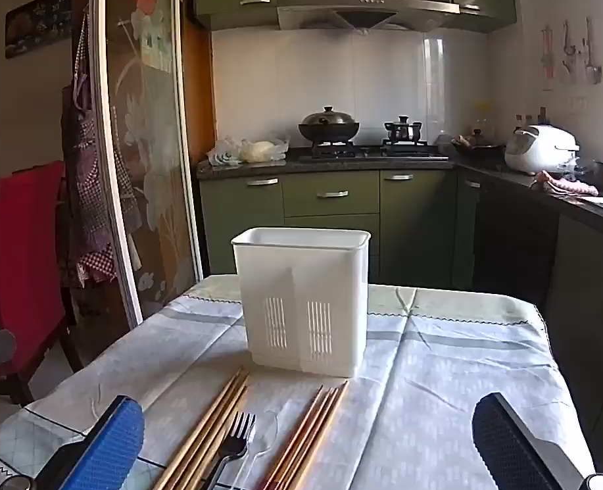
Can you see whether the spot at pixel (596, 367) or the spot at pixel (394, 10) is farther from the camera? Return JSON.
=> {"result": "spot at pixel (394, 10)"}
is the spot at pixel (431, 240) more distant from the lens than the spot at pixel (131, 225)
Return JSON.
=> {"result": true}
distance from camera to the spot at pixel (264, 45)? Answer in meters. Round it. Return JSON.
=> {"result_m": 2.2}
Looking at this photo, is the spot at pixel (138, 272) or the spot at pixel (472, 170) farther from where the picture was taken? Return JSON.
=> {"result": "spot at pixel (472, 170)"}
